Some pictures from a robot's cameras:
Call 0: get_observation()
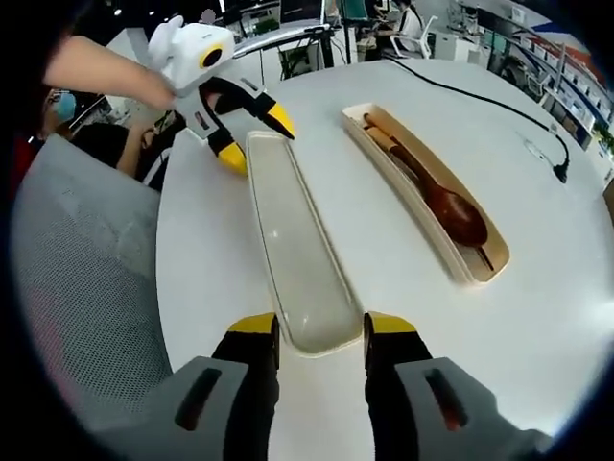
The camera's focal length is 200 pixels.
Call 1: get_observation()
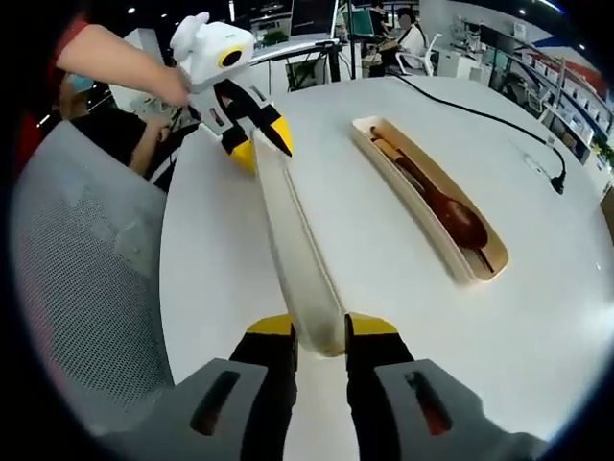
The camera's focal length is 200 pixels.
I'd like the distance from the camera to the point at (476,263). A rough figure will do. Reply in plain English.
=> 14 cm from the camera.
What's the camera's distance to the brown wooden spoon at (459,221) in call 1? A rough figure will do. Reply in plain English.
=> Estimated at 14 cm.
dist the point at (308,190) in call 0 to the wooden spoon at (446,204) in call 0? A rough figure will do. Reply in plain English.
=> ~13 cm
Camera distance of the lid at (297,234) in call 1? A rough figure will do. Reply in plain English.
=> The camera is 16 cm from the lid at (297,234) in call 1.
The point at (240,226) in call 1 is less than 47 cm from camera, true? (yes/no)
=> Yes
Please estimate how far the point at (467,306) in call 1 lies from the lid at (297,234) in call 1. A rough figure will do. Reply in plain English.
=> That's roughly 16 cm.
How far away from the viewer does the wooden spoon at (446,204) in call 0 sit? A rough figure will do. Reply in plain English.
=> 14 cm.
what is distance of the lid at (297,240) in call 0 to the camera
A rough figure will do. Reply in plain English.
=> 16 cm or so.
